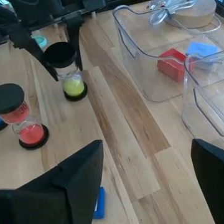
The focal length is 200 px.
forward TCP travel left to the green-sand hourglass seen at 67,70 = 0.212 m
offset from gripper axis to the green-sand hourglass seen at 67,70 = left by 0.109 m; up by 0.007 m
